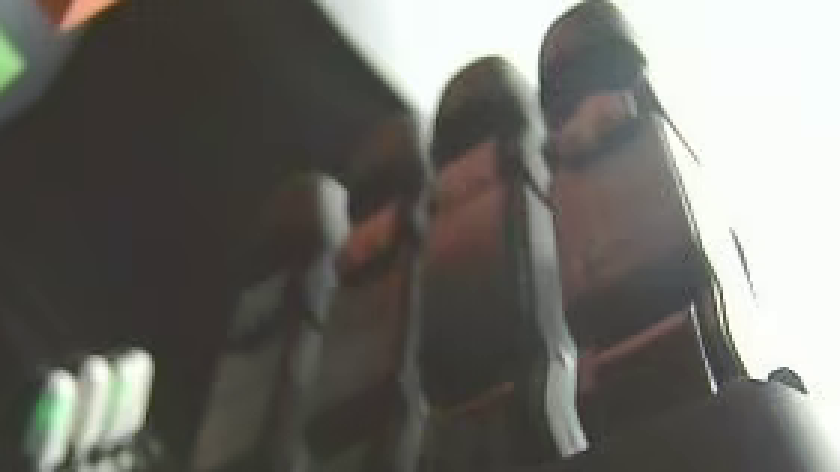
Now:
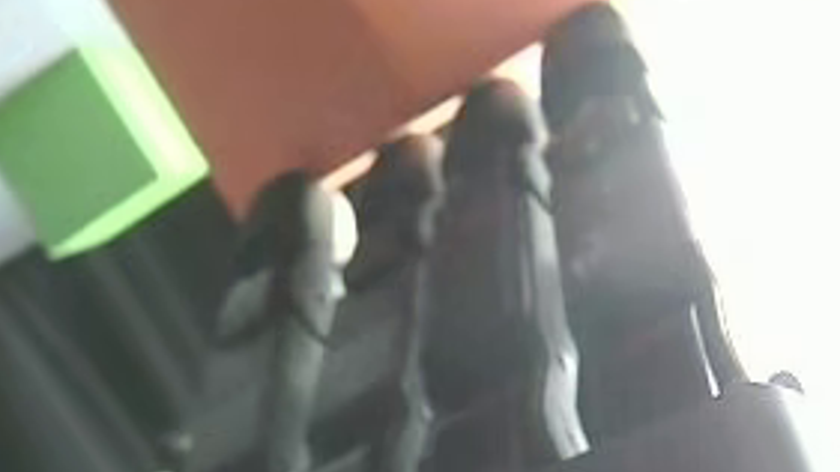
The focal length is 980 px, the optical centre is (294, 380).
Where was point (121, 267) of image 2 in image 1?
out of view
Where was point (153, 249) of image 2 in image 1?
out of view
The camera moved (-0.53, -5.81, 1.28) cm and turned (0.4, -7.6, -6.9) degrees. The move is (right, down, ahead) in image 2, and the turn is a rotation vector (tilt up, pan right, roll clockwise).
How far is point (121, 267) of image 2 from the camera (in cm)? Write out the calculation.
Match in image 1: out of view, so can't triangulate
Estimated depth ~ 89.7 cm
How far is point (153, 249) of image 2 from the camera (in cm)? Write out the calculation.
Match in image 1: out of view, so can't triangulate
Estimated depth ~ 90.9 cm
